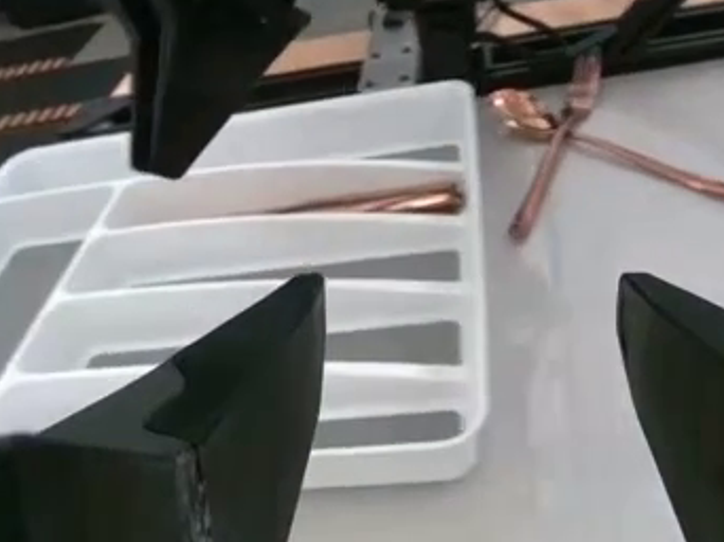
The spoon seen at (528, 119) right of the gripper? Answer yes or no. yes
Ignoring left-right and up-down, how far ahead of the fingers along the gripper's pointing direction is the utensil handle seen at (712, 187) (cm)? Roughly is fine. 31 cm
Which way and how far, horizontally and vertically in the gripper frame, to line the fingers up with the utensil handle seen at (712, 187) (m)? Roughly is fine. right: 0.17 m and down: 0.09 m
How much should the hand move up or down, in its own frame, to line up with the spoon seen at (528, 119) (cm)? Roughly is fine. down: 7 cm
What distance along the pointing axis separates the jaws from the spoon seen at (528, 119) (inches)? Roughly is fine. 16 in
